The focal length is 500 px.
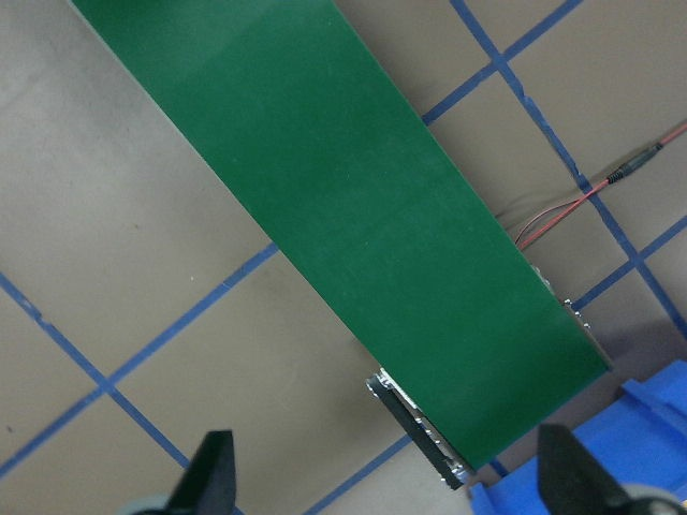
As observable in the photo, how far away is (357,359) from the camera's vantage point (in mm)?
492

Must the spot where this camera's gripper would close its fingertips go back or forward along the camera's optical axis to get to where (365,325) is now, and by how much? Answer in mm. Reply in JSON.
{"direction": "forward", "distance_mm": 249}

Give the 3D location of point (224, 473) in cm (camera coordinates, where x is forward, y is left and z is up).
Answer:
(13.4, 3.3, -5.8)

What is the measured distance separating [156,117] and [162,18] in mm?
98

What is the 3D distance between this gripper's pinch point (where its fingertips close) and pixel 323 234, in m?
0.247

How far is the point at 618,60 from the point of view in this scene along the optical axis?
450 mm

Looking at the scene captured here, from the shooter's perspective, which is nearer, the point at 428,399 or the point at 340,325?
the point at 428,399

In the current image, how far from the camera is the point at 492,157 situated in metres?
0.461

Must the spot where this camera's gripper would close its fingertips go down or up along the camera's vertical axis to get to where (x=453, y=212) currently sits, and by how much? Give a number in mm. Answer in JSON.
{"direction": "up", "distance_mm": 93}

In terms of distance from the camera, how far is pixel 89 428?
0.489m

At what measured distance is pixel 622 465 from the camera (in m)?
0.442

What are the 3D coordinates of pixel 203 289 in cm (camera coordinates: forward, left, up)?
(47.0, 13.4, -3.0)

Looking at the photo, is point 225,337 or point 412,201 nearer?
point 412,201

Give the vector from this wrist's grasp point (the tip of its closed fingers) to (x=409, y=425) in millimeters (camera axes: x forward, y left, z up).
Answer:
(281, -44, -91)

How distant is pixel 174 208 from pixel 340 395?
0.240m

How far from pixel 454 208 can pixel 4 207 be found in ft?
1.298

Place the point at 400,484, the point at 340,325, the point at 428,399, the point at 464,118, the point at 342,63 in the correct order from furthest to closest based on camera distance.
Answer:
the point at 400,484 → the point at 340,325 → the point at 464,118 → the point at 428,399 → the point at 342,63

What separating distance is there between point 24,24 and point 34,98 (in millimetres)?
61

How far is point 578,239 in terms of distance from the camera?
480 millimetres

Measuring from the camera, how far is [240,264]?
468 mm

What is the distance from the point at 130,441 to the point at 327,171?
33.7 centimetres

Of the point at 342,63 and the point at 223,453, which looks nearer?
the point at 223,453

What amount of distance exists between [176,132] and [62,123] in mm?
98

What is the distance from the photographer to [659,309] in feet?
1.631

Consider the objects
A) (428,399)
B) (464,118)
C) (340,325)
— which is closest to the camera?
(428,399)

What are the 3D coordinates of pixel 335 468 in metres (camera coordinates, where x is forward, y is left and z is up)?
(0.512, 0.011, -0.216)

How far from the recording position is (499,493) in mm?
508
